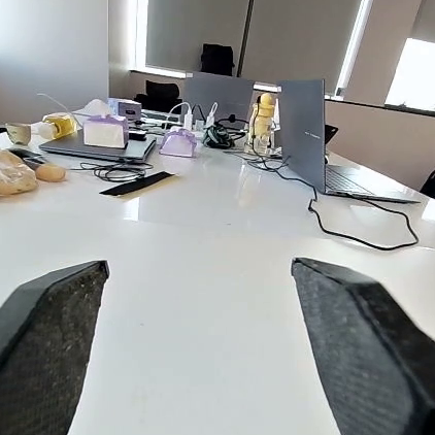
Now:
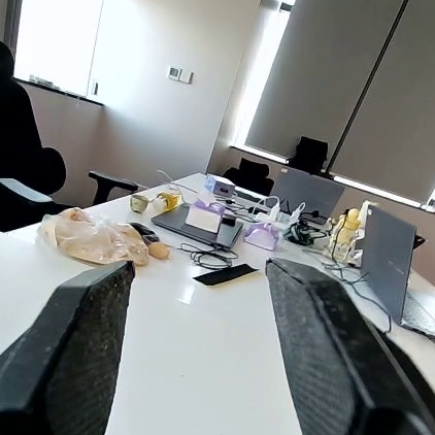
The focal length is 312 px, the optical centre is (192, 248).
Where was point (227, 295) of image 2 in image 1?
[144, 203]
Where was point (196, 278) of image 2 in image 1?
[103, 192]
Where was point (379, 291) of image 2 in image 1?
[302, 170]
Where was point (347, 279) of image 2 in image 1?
[271, 167]
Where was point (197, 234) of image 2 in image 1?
[100, 152]
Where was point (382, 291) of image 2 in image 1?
[305, 169]
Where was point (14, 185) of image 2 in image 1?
out of view
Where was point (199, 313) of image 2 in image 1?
[110, 222]
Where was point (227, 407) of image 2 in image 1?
[151, 299]
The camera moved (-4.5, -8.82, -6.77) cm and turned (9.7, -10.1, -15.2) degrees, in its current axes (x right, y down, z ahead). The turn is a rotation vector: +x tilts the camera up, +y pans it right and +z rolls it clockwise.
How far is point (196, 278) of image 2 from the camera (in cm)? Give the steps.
Same point in image 1: (103, 192)
Lens distortion: small
With the camera's turn undone = (103, 192) rotated by (-9.7, 10.1, 15.2) degrees = (171, 233)
Disparity in y = 233 - 278 = -45 px
Pixels from centre = 233 - 248 = -15 px
Depth = (focal length · move down - pixels from centre · move ahead) / disparity = (312 · (-8.82) - (-15) · (-6.77)) / (-45) = (-2751.84 - 101.55) / (-45) = -2853.39 / (-45) = 63.4 cm
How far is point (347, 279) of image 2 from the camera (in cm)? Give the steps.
Same point in image 1: (271, 167)
Lens distortion: small
With the camera's turn undone = (271, 167) rotated by (-9.7, 10.1, 15.2) degrees = (342, 249)
Disparity in y = 249 - 279 = -30 px
Pixels from centre = 249 - 248 = 1 px
Depth = (focal length · move down - pixels from centre · move ahead) / disparity = (312 · (-8.82) - 1 · (-6.77)) / (-30) = (-2751.84 - (-6.77)) / (-30) = -2745.07 / (-30) = 91.5 cm
